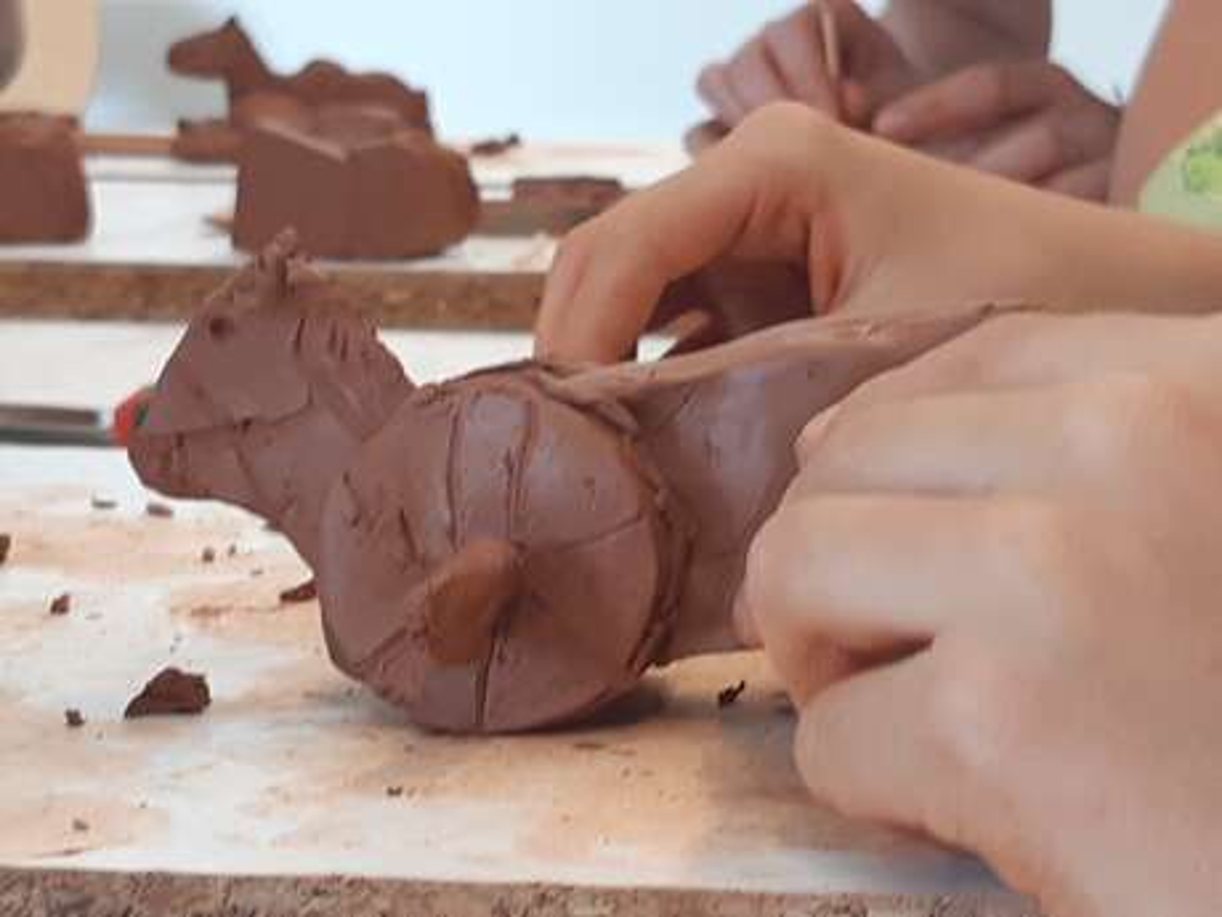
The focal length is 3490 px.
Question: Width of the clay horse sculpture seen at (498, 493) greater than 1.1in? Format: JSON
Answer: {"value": true}

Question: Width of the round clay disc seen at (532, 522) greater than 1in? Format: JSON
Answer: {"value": true}

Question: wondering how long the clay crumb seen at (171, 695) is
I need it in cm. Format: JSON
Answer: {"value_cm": 1.6}

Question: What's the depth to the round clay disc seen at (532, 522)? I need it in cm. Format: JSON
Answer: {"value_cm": 65.0}

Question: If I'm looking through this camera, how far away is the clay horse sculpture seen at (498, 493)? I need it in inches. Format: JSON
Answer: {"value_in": 25.6}

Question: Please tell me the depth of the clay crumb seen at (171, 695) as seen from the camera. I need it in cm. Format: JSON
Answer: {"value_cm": 65.7}

